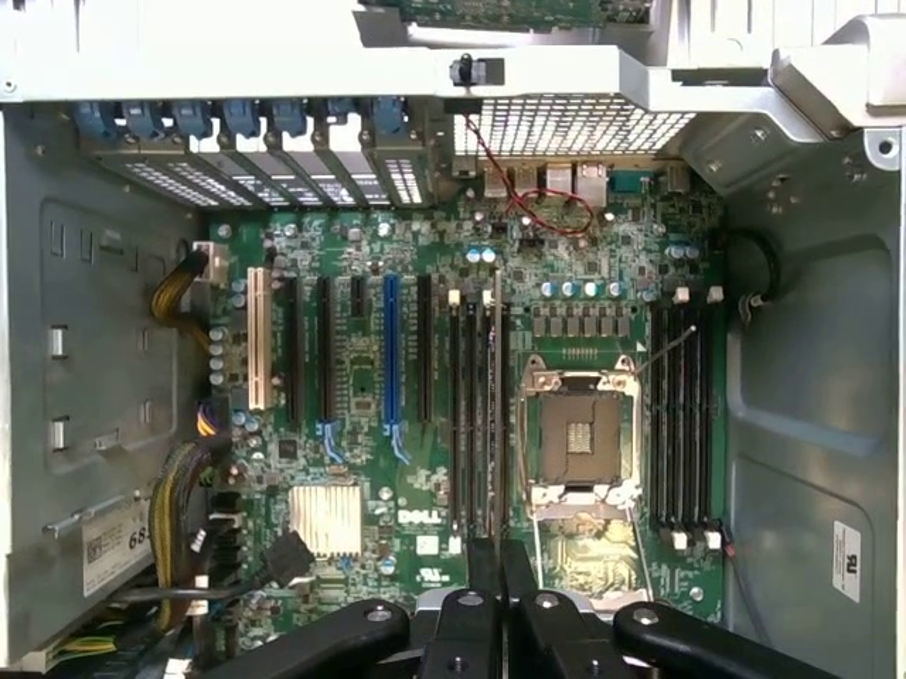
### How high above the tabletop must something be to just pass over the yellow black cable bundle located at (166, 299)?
Its top is 0.073 m up.

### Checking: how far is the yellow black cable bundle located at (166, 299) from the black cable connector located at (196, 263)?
Close to 0.025 m.

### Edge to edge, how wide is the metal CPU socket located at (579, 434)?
I'd put it at 0.049 m.

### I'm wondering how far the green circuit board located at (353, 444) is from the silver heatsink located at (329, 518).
About 0.047 m apart.

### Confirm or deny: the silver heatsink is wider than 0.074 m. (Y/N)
N

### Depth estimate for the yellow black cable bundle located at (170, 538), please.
Roughly 0.272 m.

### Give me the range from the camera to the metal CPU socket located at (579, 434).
Close to 0.349 m.

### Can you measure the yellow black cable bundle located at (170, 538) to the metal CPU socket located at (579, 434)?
The distance is about 0.235 m.

